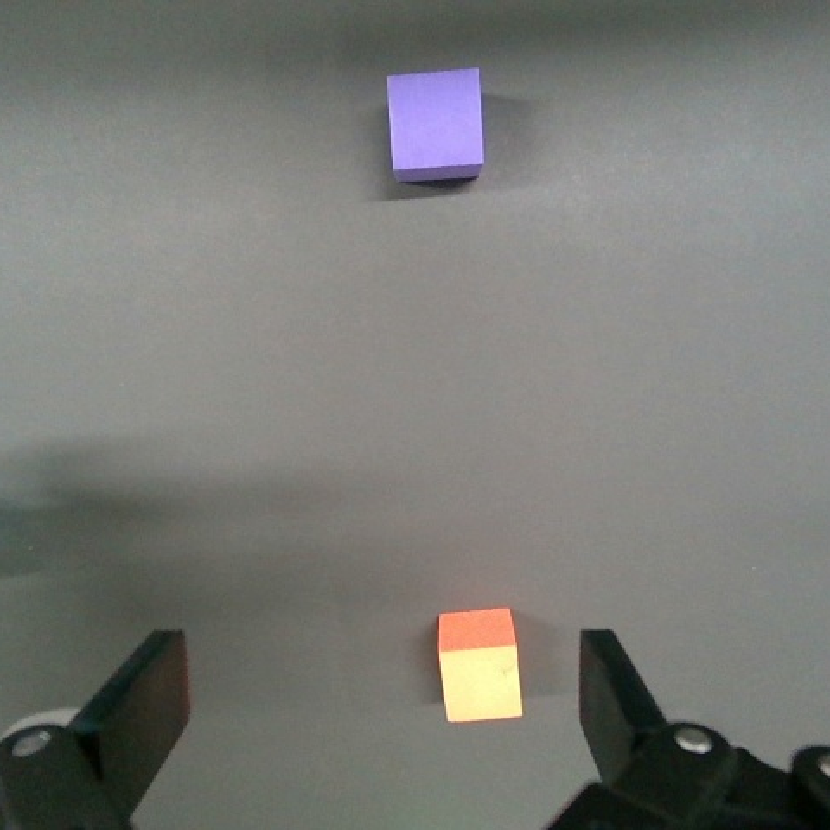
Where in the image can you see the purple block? <434, 121>
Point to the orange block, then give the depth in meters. <479, 663>, 0.520 meters
